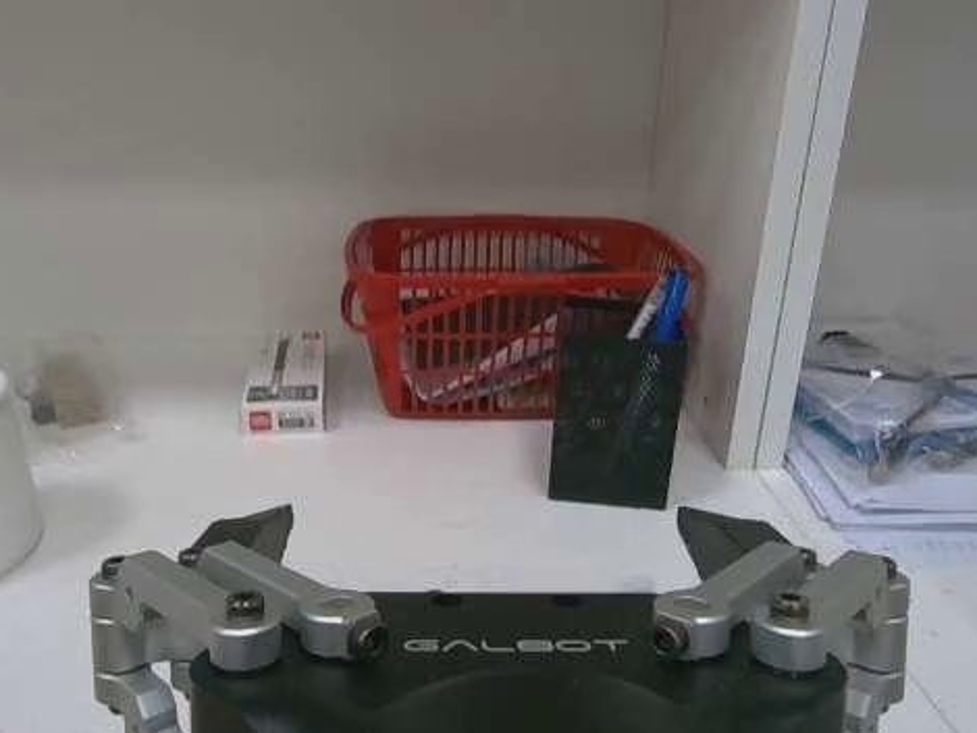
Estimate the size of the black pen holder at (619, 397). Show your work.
Actual span ≈ 13.0 cm
Edges: (612, 505), (626, 299)
Apparent span = √((626 − 612)² + (505 − 299)²) = 206 px
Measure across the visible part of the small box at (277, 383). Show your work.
Actual span ≈ 5.8 cm
Edges: (246, 383), (325, 383)
Apparent span = 325 − 246 = 79 px
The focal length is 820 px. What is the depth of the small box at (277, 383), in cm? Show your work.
Depth = focal length × actual span ÷ apparent span = 820 × 5.8 ÷ 79 = 60.2 cm
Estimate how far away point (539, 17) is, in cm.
64.9
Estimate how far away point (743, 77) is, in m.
0.504
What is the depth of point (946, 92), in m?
0.686
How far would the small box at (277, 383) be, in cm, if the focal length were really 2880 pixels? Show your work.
Depth = focal length × actual span ÷ apparent span = 2880 × 5.8 ÷ 79 = 211.4 cm
